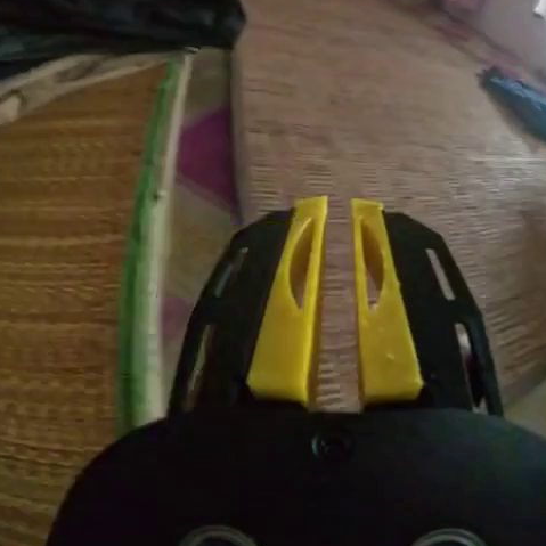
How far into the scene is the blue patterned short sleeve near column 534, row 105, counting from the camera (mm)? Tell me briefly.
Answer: Somewhere near 671 mm.
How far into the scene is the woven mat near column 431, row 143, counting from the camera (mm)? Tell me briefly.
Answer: Somewhere near 537 mm.
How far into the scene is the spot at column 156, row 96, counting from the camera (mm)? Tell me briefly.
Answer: Somewhere near 458 mm.
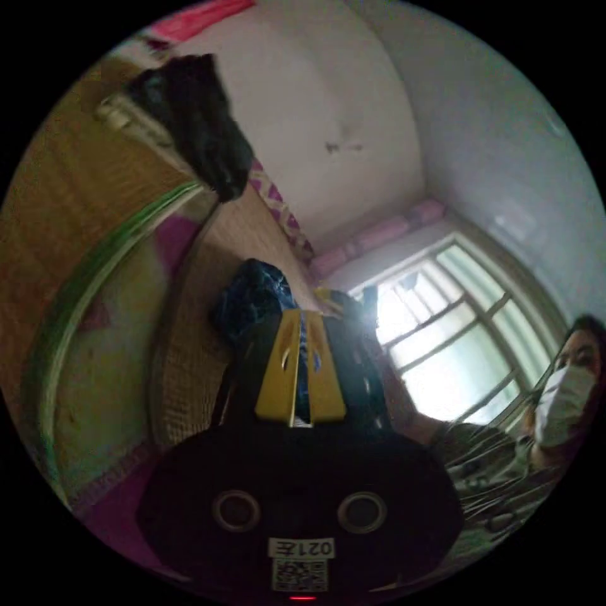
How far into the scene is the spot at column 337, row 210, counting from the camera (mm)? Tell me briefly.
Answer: Somewhere near 2324 mm.
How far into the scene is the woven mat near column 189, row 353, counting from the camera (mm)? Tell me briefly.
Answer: Somewhere near 215 mm.
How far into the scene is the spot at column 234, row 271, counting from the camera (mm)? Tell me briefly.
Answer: Somewhere near 452 mm.
